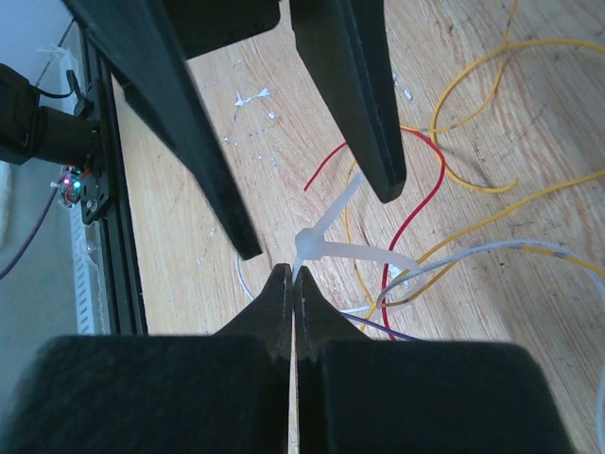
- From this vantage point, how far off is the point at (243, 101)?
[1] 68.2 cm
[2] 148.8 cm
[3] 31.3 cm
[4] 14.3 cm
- [3]
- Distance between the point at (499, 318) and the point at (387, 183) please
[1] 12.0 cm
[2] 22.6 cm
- [1]
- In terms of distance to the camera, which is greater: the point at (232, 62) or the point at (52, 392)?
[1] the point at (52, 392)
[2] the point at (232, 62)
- [2]
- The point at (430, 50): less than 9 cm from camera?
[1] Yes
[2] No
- [2]
